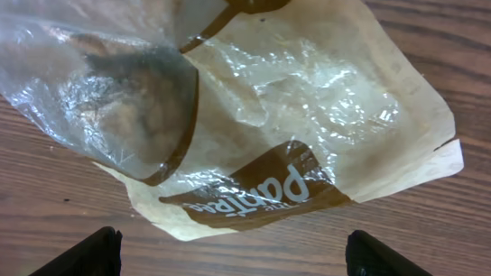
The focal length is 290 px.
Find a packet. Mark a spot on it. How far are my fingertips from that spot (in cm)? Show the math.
Where the fingertips would meet: at (240, 244), depth ~ 9.5 cm
Packet: at (238, 94), depth ~ 9.5 cm
Ahead = object depth - fingertip depth = 9.5 - 9.5 = 0.0 cm
Right of the fingertips ~ -0.1 cm
Down from the fingertips ~ -4.9 cm
Distance = sqrt(ahead**2 + right**2 + down**2) = sqrt(0.0**2 + (-0.1)**2 + (-4.9)**2) = 4.9 cm
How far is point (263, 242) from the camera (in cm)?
17.6
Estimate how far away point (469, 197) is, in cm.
13.9
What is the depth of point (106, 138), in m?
0.10
